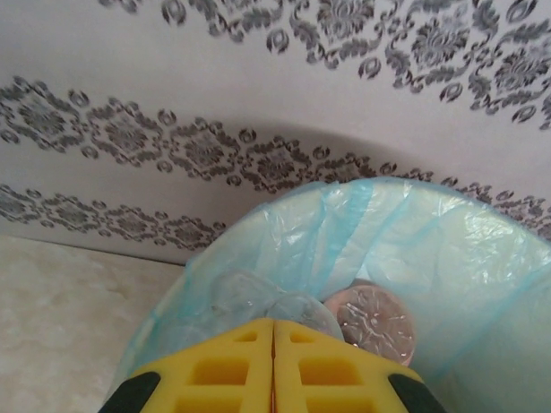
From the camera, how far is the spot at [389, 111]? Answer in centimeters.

roughly 24.6 centimeters

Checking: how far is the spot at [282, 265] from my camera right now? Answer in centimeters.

roughly 17.4 centimeters

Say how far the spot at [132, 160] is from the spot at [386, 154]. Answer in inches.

roughly 8.2 inches

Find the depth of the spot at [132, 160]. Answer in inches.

roughly 11.5 inches

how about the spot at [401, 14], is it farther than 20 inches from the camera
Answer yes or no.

no

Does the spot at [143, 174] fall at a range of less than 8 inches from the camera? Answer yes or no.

no

